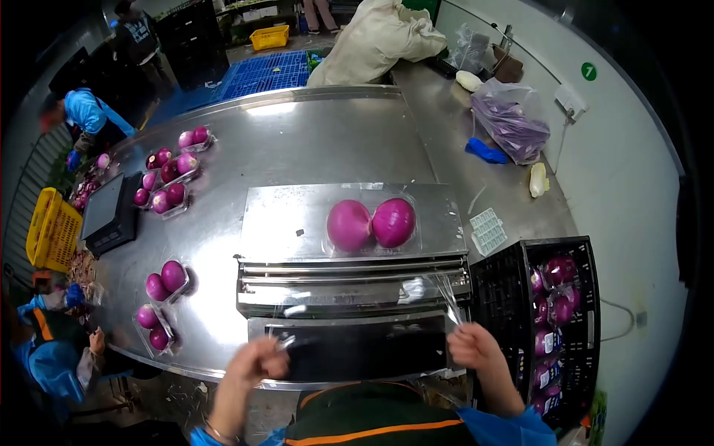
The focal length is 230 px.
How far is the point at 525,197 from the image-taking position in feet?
2.541

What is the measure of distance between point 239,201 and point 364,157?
0.442 m

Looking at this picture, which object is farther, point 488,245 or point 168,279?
point 488,245

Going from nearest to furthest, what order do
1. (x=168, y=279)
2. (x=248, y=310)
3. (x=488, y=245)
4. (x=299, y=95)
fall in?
(x=248, y=310) < (x=168, y=279) < (x=488, y=245) < (x=299, y=95)

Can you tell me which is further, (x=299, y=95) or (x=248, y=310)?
(x=299, y=95)

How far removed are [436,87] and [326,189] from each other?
159.7 cm

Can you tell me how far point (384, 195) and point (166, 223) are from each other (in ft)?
2.584

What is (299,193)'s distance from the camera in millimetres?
501

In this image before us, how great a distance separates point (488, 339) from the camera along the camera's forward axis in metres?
0.294

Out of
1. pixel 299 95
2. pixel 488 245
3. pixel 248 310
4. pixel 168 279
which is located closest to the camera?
pixel 248 310

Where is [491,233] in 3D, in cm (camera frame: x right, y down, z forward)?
(46.0, 1.1, 60.7)

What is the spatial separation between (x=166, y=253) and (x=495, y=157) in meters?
1.347

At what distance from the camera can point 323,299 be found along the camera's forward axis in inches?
16.56

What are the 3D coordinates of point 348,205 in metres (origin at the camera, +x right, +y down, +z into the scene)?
(0.008, -0.044, 0.412)

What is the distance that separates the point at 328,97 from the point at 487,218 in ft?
2.731

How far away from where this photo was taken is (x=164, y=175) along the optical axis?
0.680 meters

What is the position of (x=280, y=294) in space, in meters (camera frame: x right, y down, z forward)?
(-0.127, 0.128, 0.433)

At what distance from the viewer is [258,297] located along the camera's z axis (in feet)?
1.388

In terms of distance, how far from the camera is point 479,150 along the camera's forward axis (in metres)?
0.794

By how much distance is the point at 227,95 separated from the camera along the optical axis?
210.2 centimetres

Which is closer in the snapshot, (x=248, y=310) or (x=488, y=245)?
(x=248, y=310)

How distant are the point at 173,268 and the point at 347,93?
99.2 cm

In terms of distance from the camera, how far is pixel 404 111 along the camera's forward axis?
879 mm
